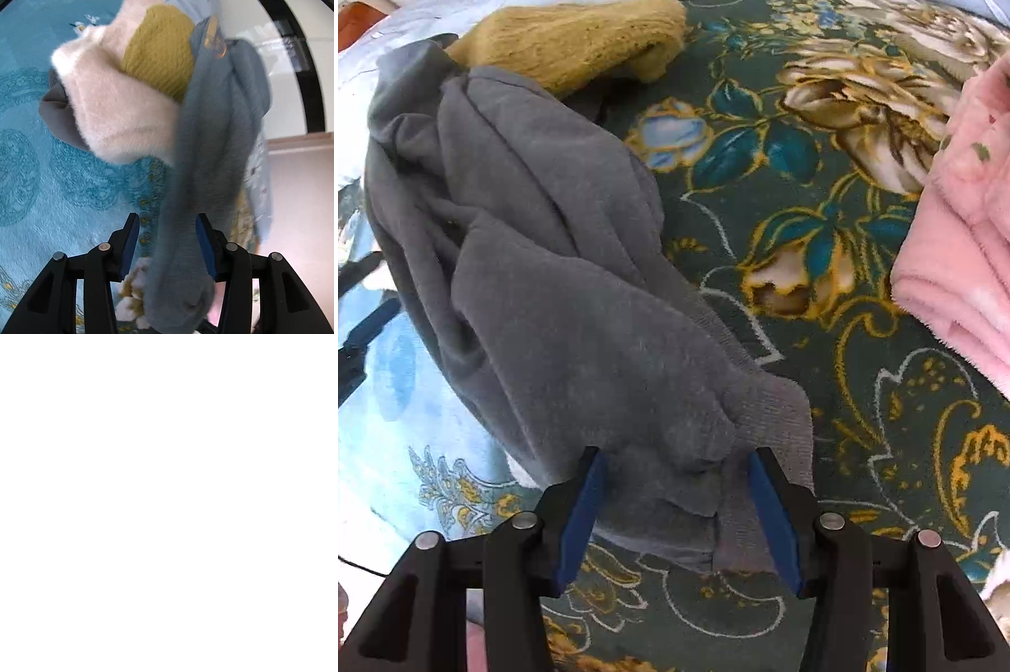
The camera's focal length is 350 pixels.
What is the true 3D distance from the point at (688, 183) to the point at (774, 99)? No need to be exact. 0.09 m
What is the true 3D distance from the point at (763, 282) to the point at (931, 334)? No need to be exact. 0.09 m
What is the true 3D distance from the point at (815, 384) to the point at (913, 513)? No need to be exact. 0.08 m
From where this photo was taken, how far away is the point at (931, 334)? No need to be exact. 0.13 m
Compare the point at (913, 513) with the point at (774, 99): which one is closer to the camera? The point at (913, 513)
How far back from the lens is the point at (847, 307)? No need to be exact. 0.15 m
is the point at (815, 384) more distant from the lens than the point at (688, 183) No
